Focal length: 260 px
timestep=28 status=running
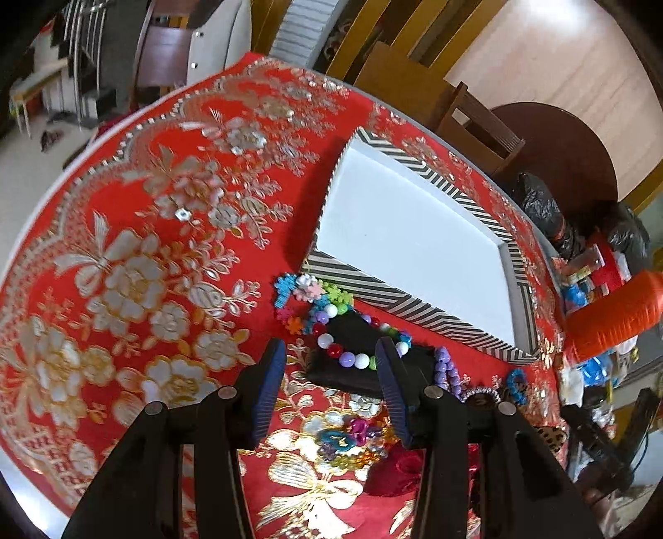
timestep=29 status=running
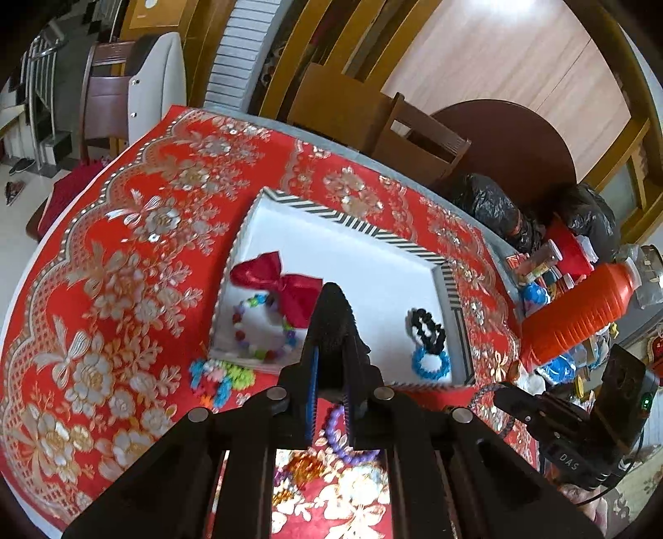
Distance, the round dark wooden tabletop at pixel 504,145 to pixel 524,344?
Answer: 1050 millimeters
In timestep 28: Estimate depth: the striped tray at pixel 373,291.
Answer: 190 millimeters
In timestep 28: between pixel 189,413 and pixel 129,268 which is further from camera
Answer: pixel 129,268
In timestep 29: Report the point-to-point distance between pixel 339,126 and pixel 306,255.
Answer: 813 millimeters
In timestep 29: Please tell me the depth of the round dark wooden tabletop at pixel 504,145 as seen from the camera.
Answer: 929 millimeters
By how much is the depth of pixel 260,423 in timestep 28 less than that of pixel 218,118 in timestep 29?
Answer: 350 millimeters
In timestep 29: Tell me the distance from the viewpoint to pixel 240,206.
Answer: 335 millimeters
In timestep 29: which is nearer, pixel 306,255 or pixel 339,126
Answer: pixel 306,255
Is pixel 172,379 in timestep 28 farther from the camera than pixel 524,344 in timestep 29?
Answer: nope
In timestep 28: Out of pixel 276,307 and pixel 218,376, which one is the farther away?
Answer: pixel 276,307
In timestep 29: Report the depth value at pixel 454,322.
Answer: 364 millimeters
